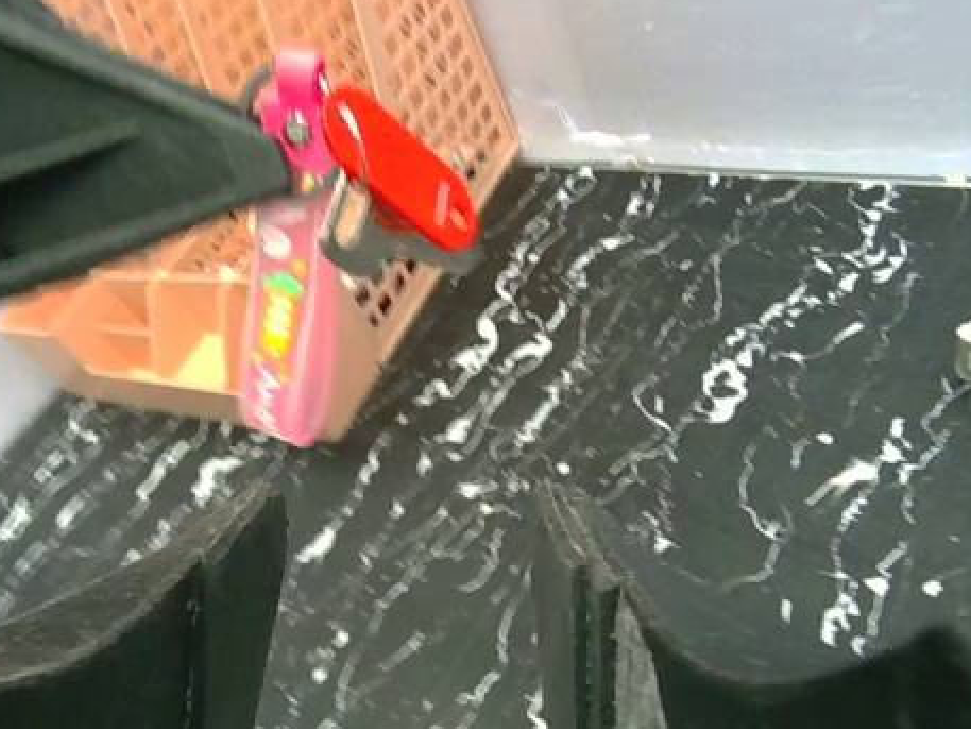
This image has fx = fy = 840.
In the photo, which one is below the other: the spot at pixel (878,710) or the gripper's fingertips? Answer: the spot at pixel (878,710)
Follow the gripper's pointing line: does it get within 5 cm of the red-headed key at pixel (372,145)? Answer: yes
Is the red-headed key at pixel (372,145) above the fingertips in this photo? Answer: yes
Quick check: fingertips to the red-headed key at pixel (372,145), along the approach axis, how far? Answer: 76 mm
